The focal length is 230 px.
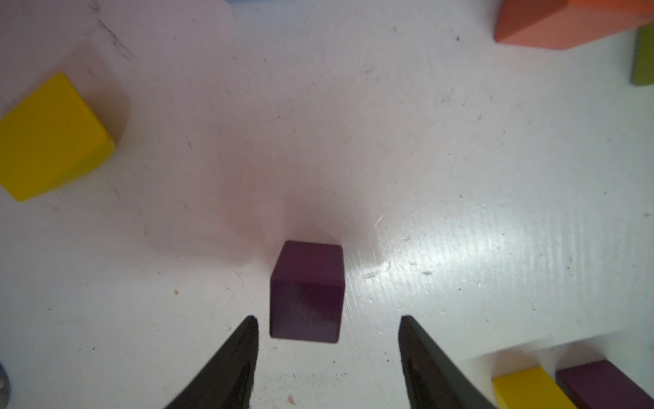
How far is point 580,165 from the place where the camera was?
10.0 centimetres

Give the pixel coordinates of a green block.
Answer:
(644, 56)

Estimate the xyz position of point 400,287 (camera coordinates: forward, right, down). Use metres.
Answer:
(0.120, 0.038, 0.043)

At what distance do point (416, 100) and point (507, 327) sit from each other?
125 mm

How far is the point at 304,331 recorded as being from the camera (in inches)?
3.64

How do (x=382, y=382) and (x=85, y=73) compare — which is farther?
(x=382, y=382)

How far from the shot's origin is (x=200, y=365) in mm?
138

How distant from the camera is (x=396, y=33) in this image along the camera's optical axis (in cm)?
8.7

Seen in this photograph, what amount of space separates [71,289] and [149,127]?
0.099 m

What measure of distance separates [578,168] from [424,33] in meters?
0.088

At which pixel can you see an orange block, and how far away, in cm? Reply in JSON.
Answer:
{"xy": [566, 25], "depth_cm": 6.9}

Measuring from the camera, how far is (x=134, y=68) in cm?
9.3

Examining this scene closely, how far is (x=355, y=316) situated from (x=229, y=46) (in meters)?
0.133

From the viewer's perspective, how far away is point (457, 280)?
0.387 ft

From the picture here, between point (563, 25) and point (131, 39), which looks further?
point (131, 39)

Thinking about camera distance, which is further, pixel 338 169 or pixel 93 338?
pixel 93 338

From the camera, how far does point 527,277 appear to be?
117 mm

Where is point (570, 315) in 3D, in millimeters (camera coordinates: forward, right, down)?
(123, 130, 58)

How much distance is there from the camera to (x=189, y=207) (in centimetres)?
11.0
